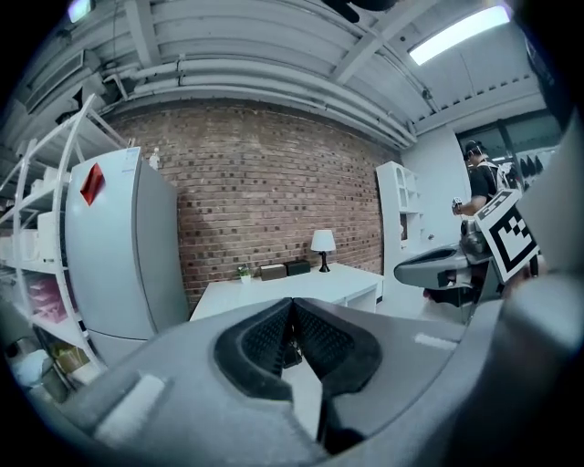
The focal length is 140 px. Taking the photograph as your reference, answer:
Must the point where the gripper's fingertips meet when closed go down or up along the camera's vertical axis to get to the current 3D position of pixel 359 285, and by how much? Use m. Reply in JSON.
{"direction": "down", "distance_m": 0.308}

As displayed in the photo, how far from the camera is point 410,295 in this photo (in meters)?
1.378

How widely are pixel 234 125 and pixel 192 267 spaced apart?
4.297ft

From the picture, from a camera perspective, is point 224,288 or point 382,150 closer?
point 224,288

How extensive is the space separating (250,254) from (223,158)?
2.791 feet

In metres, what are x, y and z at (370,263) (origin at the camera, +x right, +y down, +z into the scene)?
(1.013, 0.421, 1.661)

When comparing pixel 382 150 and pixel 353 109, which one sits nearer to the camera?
pixel 353 109

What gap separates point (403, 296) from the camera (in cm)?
145.3

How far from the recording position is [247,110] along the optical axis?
1092mm

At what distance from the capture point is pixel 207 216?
98.0cm

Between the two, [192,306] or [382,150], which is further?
[382,150]

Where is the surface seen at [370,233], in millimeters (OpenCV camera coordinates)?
(1019, 23, 1671)

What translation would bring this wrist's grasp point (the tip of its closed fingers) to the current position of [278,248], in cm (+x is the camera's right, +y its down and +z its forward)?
(-13.4, 9.8, 108.7)

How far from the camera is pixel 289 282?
0.970 m

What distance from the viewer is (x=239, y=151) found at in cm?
107.3

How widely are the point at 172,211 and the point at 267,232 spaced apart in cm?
74.3

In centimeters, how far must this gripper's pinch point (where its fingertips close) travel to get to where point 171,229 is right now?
102.6

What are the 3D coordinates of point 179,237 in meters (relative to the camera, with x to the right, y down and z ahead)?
(-0.879, 0.049, 0.891)

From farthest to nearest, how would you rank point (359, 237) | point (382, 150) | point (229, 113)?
point (382, 150)
point (359, 237)
point (229, 113)

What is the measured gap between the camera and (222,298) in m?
0.722

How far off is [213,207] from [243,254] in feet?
1.449

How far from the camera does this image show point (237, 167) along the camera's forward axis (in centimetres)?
107.0

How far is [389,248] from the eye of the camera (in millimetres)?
1658

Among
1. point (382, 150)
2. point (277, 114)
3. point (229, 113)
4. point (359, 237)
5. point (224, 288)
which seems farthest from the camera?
point (382, 150)

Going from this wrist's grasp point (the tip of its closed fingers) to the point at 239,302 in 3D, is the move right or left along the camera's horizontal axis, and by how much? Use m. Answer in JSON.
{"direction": "left", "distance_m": 0.305}

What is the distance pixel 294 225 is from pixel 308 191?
372 mm

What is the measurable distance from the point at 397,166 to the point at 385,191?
40.8 cm
